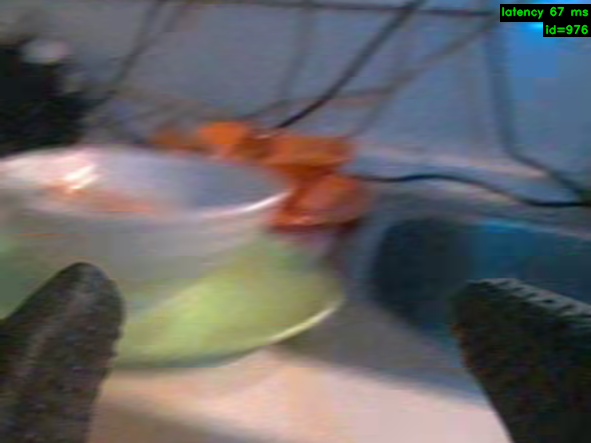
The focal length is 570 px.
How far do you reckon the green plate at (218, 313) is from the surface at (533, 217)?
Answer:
0.434 metres
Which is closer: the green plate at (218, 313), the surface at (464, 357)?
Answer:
The surface at (464, 357)
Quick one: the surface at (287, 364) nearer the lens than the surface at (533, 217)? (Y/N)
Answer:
Y
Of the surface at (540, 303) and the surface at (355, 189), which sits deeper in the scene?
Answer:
The surface at (355, 189)
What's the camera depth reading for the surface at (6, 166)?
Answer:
0.308 metres
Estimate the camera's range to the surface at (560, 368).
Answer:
0.077 metres
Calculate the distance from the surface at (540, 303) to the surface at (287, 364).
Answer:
0.206 metres
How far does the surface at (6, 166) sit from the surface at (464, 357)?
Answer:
0.287 metres
